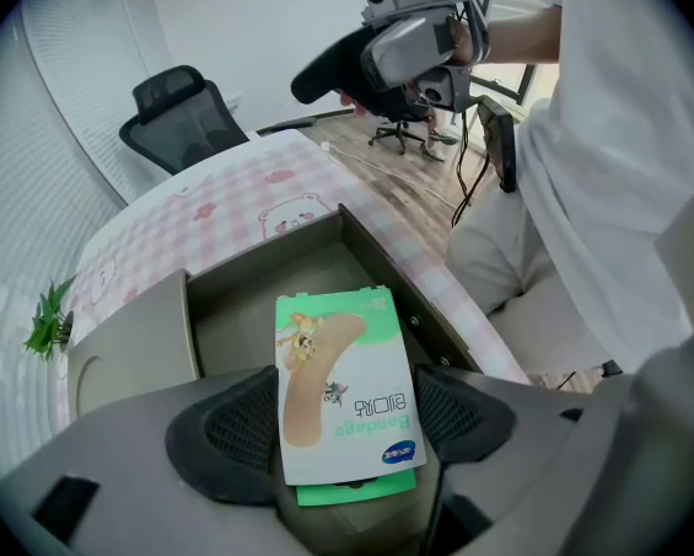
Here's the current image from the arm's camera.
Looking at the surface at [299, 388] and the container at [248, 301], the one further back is the container at [248, 301].
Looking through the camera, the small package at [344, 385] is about 0.083 m away.
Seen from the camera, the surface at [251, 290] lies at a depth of 0.138 m.
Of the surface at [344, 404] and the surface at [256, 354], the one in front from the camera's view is the surface at [344, 404].
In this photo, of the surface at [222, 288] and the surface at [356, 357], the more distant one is the surface at [222, 288].
